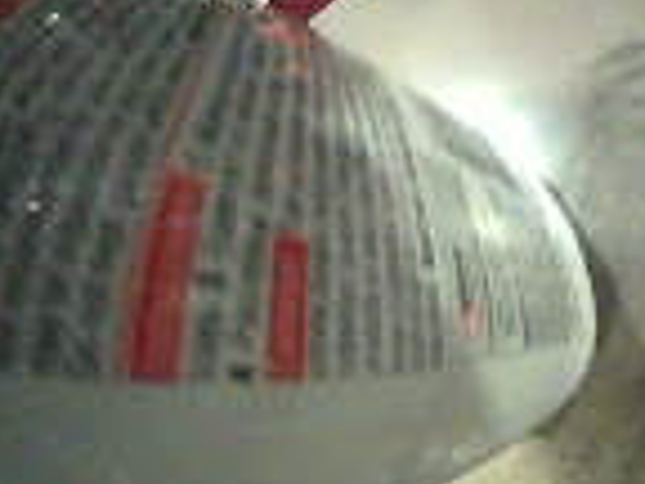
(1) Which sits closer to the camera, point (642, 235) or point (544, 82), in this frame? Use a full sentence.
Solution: Between point (544, 82) and point (642, 235), the nearer to the camera turns out to be point (642, 235).
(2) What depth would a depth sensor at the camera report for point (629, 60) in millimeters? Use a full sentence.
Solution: From the lens, point (629, 60) is about 69 mm away.
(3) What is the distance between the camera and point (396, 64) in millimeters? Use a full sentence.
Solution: From where the picture was taken, point (396, 64) is about 177 mm away.
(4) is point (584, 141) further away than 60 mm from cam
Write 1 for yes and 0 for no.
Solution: 1
